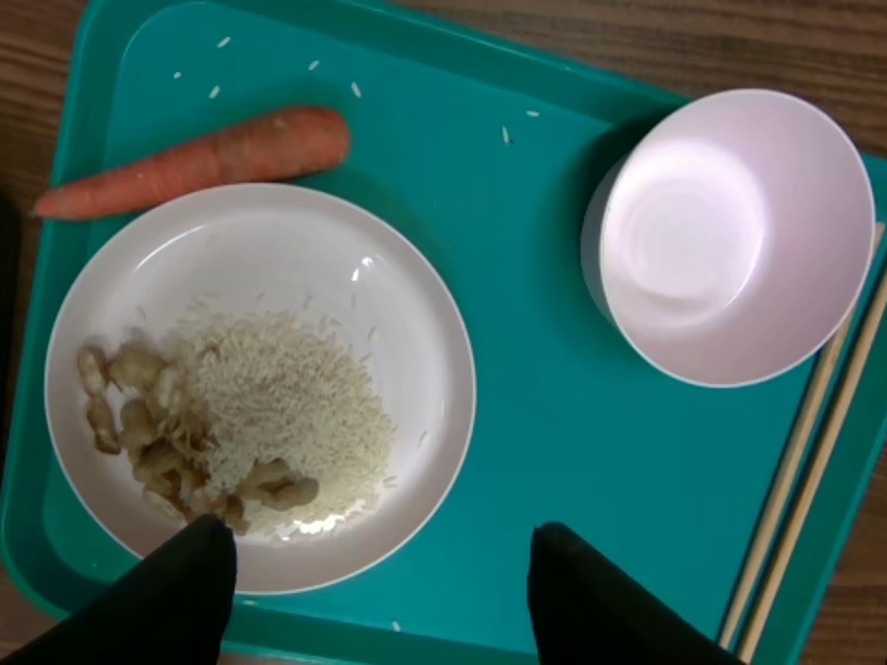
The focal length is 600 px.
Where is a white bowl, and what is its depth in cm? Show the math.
Pixel: (729, 233)
Edges: (644, 141), (830, 335)
Size in pixels = sqrt((830 - 644)^2 + (335 - 141)^2) = 269 px
Real size ≈ 11.7 cm
Depth = focal length * real size / size in pixels = 600 * 11.7 / 269 = 26.1 cm
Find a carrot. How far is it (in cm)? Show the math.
Pixel: (291, 145)
Edges: (36, 205), (346, 128)
Size in pixels = sqrt((346 - 36)^2 + (205 - 128)^2) = 319 px
Real size ≈ 12.5 cm
Depth = focal length * real size / size in pixels = 600 * 12.5 / 319 = 23.5 cm
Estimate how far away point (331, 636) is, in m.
0.303
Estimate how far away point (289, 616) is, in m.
0.303
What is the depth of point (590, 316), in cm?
29.1
